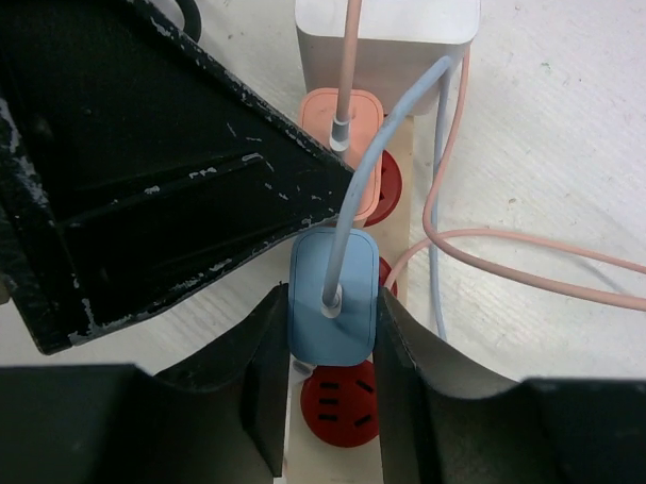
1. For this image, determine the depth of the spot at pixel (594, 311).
~0.194 m
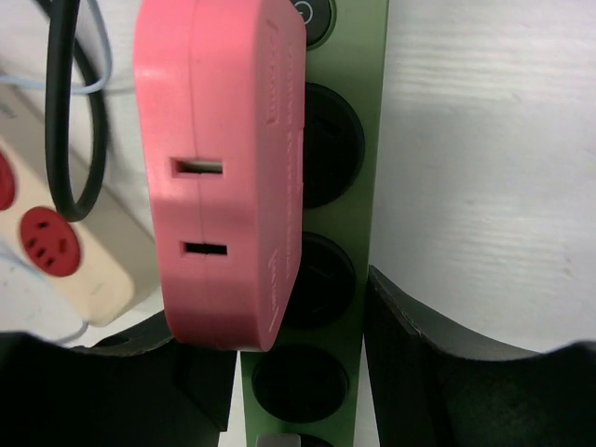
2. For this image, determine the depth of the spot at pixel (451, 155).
~0.146 m
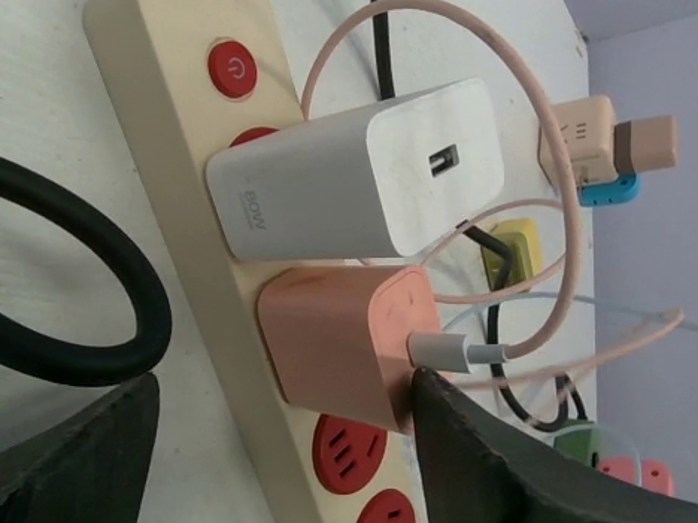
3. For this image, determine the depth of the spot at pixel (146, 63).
~0.147 m
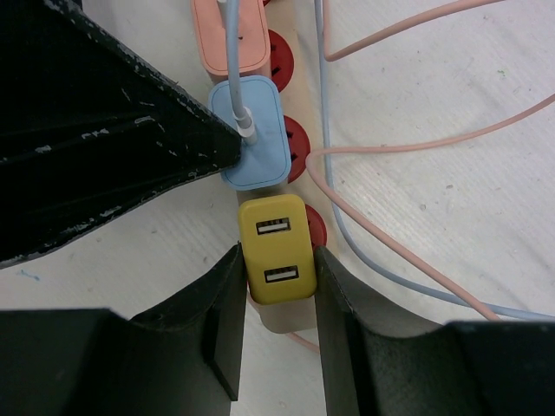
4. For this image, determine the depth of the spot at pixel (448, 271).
~0.195 m
